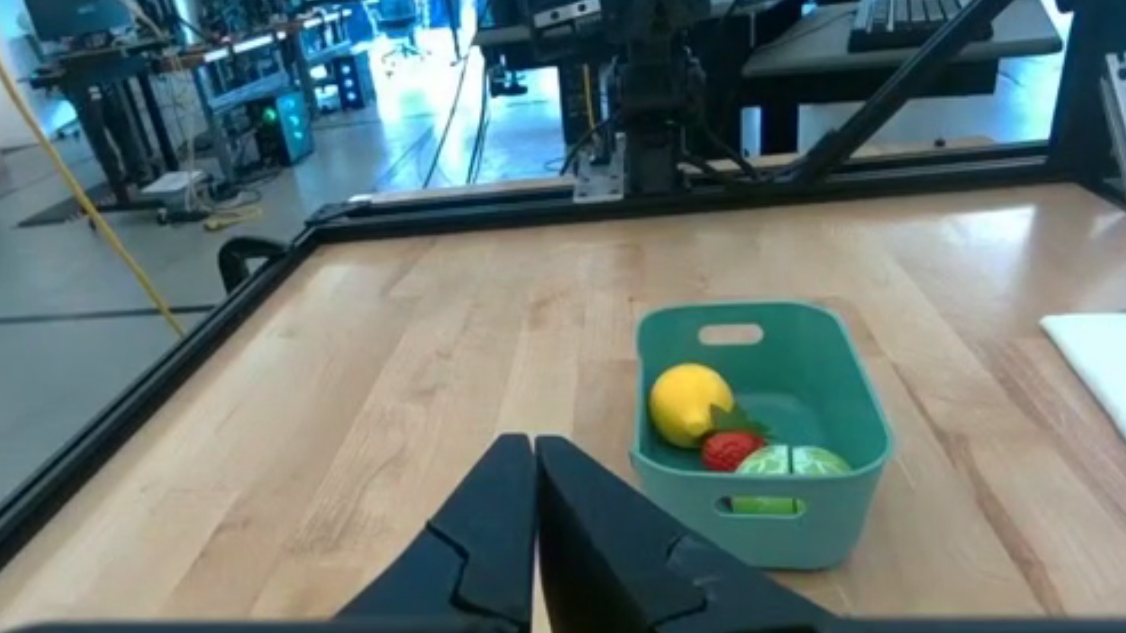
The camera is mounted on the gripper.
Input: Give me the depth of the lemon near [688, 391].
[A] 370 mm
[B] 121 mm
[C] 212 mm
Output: [A]
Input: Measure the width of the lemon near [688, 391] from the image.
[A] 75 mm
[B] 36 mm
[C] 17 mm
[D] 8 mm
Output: [B]
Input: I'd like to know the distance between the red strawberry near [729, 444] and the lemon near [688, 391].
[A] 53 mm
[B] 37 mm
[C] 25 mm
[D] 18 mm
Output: [B]
